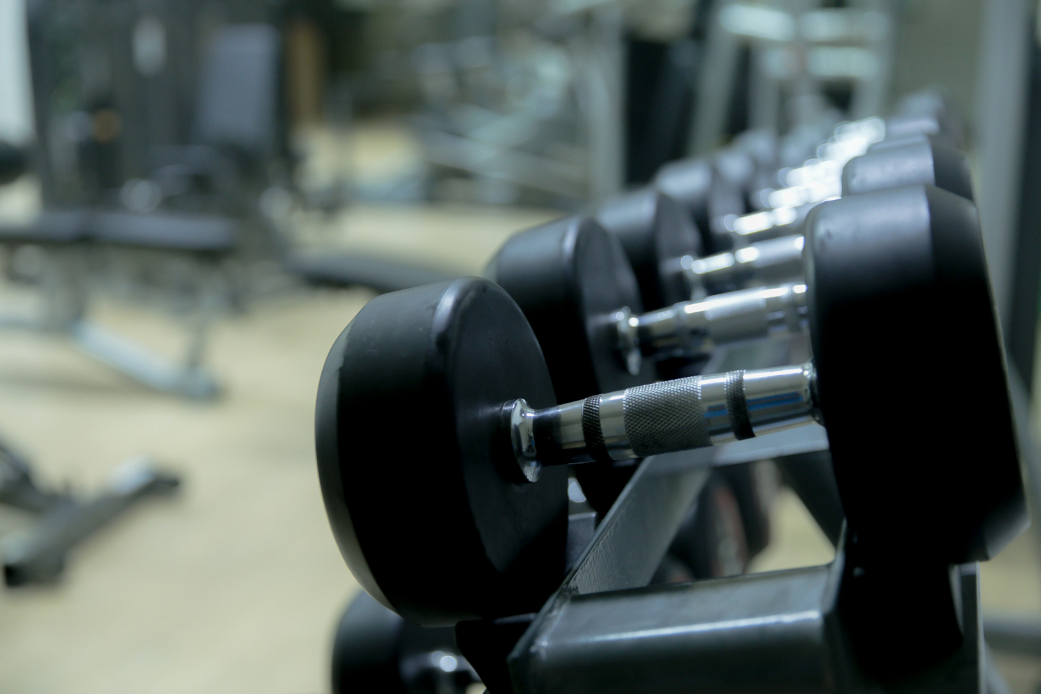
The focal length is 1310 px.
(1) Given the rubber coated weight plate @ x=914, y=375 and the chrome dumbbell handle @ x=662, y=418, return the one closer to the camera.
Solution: rubber coated weight plate
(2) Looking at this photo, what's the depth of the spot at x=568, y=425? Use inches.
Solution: 23.9
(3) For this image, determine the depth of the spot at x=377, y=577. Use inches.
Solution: 22.4
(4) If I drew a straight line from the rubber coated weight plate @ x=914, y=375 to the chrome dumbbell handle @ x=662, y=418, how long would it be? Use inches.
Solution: 5.1
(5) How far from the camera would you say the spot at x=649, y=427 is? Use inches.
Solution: 23.8
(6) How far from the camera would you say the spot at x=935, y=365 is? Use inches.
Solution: 19.9
